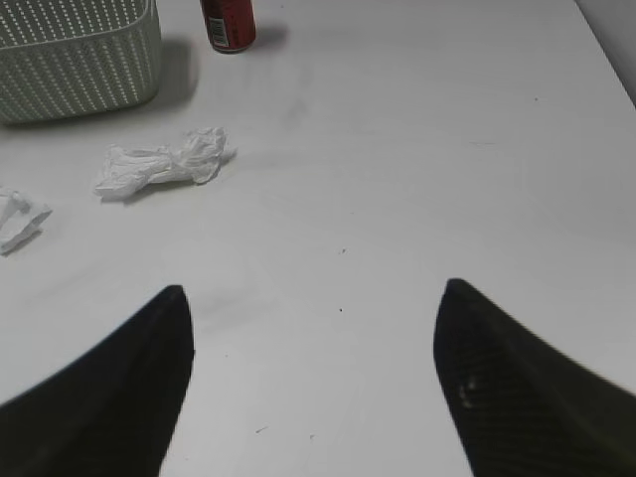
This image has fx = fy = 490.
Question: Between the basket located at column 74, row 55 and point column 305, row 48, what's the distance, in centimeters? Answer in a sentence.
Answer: The 3D distance between the basket located at column 74, row 55 and point column 305, row 48 comes to 24.0 centimeters.

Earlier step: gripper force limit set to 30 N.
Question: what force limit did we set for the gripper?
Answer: 30 N

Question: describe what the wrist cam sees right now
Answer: A mostly empty white tabletop with a grey woven-look basket at the top left and the lower part of a red cylindrical object beside it. Two crumpled white pieces that look like tissue lie on the left side. Two dark, blurry gripper fingers stick in from the bottom corners.

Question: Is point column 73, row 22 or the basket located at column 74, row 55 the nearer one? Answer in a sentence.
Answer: Measured from the camera, the closer of point column 73, row 22 and the basket located at column 74, row 55 is the basket located at column 74, row 55.

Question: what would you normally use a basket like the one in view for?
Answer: It's normally used for holding and storing small items.

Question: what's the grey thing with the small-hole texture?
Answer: It's a basket, only partly in view.

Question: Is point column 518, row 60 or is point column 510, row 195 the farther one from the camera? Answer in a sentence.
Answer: Between point column 518, row 60 and point column 510, row 195, the more distant from the lens is point column 518, row 60.

